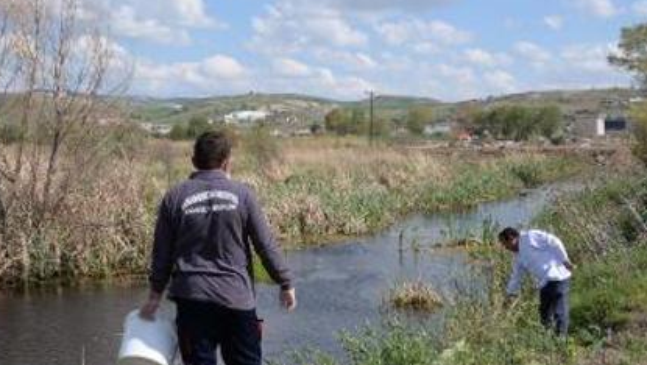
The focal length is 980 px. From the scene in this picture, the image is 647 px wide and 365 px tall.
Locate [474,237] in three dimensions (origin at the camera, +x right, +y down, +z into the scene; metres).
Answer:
(3.26, 1.19, 21.10)

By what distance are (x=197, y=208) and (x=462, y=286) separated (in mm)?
8882

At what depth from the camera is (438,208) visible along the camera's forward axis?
101 ft

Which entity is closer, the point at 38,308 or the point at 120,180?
the point at 38,308

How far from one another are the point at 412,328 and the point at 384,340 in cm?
226

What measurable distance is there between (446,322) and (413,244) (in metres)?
10.4

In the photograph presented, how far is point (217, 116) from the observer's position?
75.1 meters

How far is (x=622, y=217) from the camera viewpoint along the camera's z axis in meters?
17.0

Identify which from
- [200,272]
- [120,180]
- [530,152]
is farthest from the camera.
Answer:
[530,152]

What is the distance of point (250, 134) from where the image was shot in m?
36.6

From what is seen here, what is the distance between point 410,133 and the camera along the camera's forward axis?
7980cm

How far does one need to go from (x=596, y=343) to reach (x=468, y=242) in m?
11.8

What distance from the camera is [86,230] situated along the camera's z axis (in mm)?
17068

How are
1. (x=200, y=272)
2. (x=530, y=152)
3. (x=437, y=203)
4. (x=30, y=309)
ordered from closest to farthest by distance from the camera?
(x=200, y=272)
(x=30, y=309)
(x=437, y=203)
(x=530, y=152)

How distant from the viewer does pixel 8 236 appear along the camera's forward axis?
16.5 metres

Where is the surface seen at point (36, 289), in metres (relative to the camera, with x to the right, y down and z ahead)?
(-4.74, 1.76, 16.12)

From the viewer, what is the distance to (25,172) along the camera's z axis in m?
16.6

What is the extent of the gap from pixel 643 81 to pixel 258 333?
39.8 metres

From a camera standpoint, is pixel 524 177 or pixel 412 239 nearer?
pixel 412 239

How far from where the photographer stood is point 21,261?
16419mm

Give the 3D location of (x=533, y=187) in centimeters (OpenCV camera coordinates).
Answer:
(842, 22, 3932)

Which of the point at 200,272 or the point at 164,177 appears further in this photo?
the point at 164,177

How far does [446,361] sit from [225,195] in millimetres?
3138
